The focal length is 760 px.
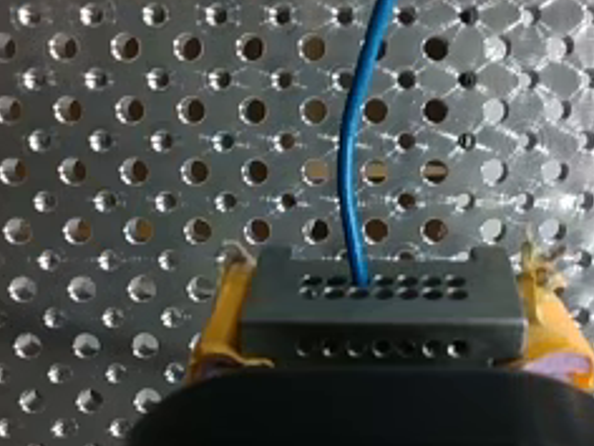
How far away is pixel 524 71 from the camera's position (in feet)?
0.803

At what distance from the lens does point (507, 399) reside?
81mm

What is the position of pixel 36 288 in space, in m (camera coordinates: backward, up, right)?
(-0.272, -0.023, -0.088)

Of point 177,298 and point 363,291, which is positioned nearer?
point 363,291

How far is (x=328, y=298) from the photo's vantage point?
0.117 meters

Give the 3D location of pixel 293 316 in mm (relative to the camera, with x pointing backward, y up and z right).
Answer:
(-114, -14, -1)

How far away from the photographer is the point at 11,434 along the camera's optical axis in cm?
27.9

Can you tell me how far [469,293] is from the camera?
116mm

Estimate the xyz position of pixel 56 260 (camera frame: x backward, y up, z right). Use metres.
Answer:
(-0.270, -0.013, -0.081)

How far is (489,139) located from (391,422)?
0.183m

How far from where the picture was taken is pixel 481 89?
0.805 feet

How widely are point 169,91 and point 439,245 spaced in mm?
103

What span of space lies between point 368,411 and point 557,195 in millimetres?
187

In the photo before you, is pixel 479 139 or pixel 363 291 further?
pixel 479 139

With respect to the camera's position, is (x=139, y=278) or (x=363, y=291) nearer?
(x=363, y=291)

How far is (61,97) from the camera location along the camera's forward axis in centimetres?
26.3

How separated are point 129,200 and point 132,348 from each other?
52 millimetres

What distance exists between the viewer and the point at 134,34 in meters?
0.258

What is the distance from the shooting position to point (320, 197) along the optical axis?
0.257 m

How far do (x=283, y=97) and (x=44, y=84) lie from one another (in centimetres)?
7.8

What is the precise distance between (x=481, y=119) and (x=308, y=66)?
6.0 centimetres
